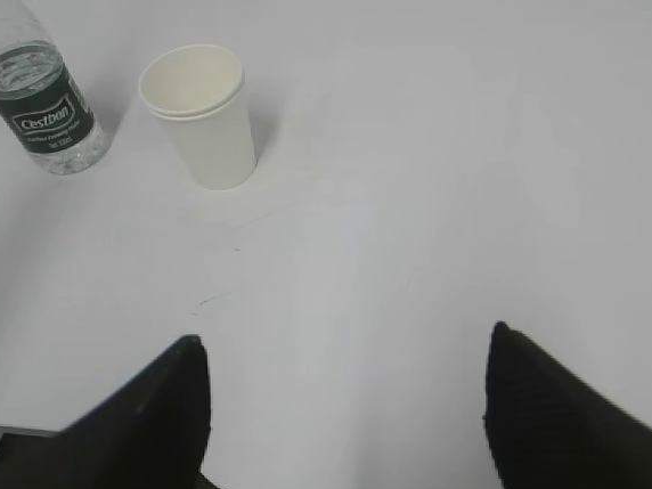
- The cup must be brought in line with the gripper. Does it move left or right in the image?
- right
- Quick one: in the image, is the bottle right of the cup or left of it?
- left
